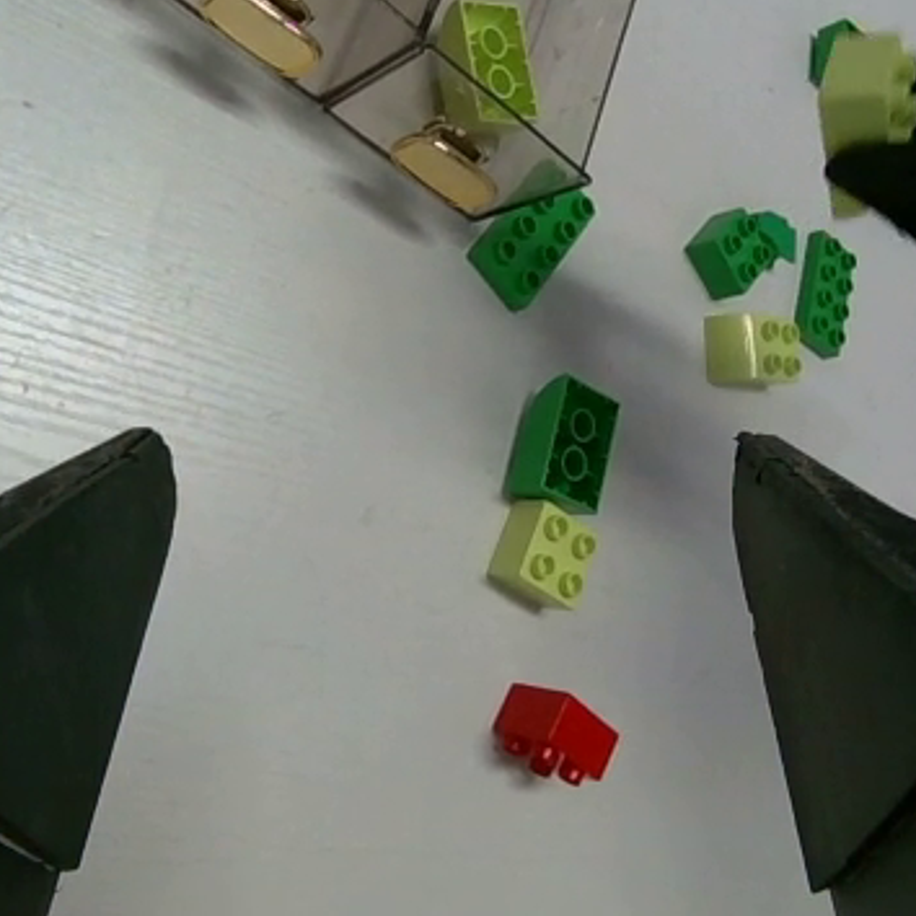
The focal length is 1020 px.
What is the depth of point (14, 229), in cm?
29.7
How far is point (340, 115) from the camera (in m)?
0.370
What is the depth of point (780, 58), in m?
0.568
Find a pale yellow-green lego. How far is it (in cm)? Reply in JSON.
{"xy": [542, 557], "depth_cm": 37.9}
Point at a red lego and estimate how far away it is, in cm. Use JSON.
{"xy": [542, 725], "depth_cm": 36.4}
